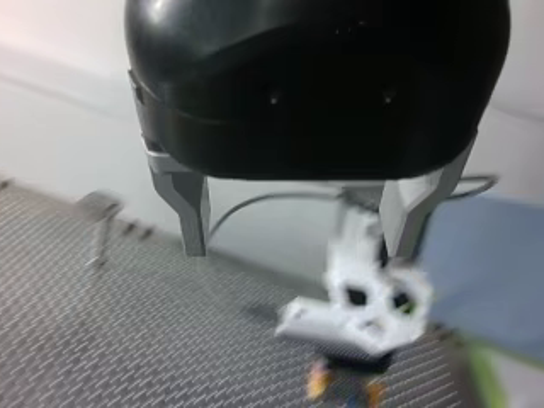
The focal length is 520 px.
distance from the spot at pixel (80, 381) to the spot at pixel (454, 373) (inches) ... 20.5
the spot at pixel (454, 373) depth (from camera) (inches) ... 29.7
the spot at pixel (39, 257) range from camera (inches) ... 27.0
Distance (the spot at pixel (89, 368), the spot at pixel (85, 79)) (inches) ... 32.8
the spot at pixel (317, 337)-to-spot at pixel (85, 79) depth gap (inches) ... 32.3
